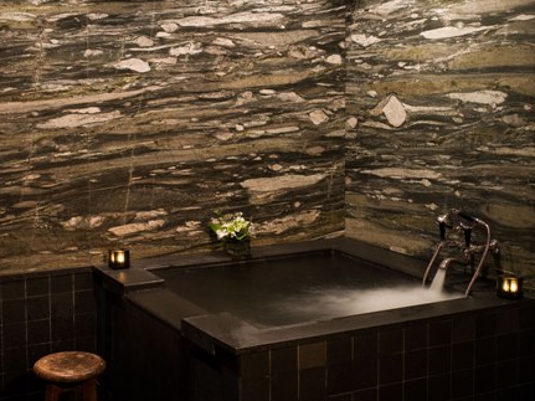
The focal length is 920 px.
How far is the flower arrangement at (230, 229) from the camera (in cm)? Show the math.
Opposite edges: (208, 227), (253, 227)
Real size ≈ 25.9 cm
Size in the image = 253 - 208 = 45 px
Depth = focal length * real size / size in the image = 920 * 25.9 / 45 = 529.5 cm
